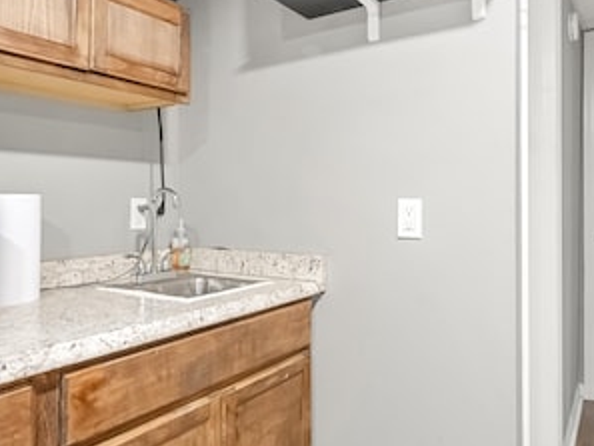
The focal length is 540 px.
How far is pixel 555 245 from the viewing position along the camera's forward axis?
2.35 m

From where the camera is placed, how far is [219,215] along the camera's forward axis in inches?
84.0

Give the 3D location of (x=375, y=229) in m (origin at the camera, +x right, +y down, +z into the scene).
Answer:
(0.25, 0.02, 1.80)

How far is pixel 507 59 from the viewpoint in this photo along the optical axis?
5.14ft

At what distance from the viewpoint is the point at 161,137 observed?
7.18 ft

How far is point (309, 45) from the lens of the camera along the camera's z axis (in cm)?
191

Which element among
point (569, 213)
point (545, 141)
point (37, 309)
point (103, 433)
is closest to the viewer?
point (103, 433)

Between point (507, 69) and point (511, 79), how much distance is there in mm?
32

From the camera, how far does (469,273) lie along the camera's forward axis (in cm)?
164

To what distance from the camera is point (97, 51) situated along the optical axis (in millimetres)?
1574

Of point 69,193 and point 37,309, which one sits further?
point 69,193

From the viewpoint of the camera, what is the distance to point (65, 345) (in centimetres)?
104

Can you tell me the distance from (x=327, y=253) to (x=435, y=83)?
661 millimetres

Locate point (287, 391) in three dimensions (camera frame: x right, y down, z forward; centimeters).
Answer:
(-4, 53, 175)

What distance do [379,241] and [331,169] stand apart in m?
0.30

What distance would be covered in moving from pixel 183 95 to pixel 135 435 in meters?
1.15

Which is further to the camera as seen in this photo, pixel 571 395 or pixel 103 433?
pixel 571 395

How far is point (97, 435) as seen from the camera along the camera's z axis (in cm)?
113

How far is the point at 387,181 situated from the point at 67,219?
1102mm

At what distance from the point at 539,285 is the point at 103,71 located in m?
1.93

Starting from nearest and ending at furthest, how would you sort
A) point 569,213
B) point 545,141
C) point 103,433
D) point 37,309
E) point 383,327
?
1. point 103,433
2. point 37,309
3. point 383,327
4. point 545,141
5. point 569,213

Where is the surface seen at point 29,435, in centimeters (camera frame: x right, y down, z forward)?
(-50, 39, 99)

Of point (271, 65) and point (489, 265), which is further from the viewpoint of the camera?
point (271, 65)
